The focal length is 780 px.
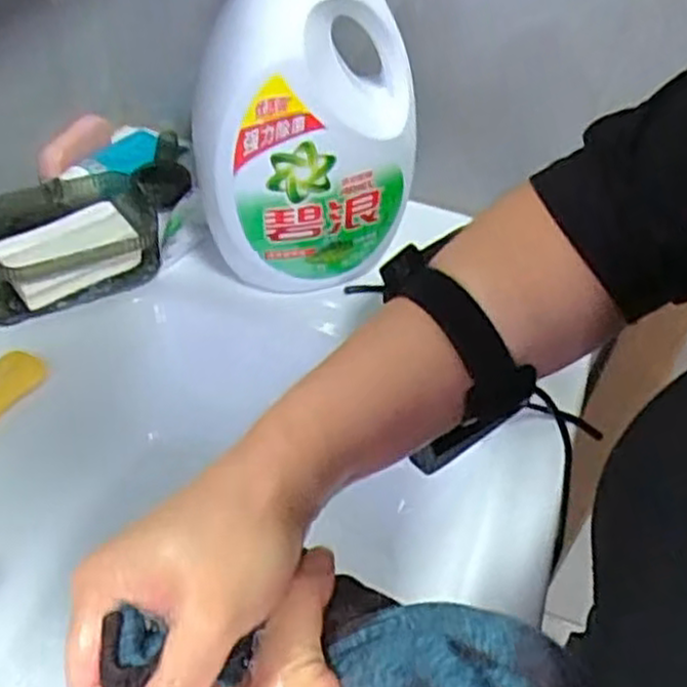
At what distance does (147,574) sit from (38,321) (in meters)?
0.40

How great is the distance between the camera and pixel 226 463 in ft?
1.05

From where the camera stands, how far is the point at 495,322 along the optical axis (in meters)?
0.35

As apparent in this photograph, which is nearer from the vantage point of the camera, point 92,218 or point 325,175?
point 325,175

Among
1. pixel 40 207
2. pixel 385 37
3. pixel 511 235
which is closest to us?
pixel 511 235

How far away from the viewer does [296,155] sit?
55.7 cm

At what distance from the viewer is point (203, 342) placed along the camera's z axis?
2.239 feet

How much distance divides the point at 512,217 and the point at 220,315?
1.247 feet

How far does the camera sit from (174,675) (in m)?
0.28

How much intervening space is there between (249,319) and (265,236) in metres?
0.10

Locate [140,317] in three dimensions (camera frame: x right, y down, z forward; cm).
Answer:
(-17.4, -2.3, 67.4)

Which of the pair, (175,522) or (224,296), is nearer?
(175,522)

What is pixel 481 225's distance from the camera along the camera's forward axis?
359 mm

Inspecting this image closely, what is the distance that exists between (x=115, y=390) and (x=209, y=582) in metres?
0.41

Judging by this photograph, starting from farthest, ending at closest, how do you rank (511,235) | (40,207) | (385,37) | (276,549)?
(40,207) > (385,37) > (511,235) > (276,549)

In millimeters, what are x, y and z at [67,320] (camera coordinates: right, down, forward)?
(-227, -19, 646)

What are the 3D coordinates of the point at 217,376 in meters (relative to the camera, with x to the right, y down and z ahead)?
(-0.110, 0.029, 0.687)

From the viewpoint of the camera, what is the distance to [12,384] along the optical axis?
1.885 feet

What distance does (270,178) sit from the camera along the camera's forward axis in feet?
1.87

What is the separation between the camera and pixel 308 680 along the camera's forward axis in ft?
0.97

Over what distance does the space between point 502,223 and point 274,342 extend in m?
0.36

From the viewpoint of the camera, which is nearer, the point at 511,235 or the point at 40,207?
the point at 511,235

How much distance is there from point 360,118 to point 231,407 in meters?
0.28
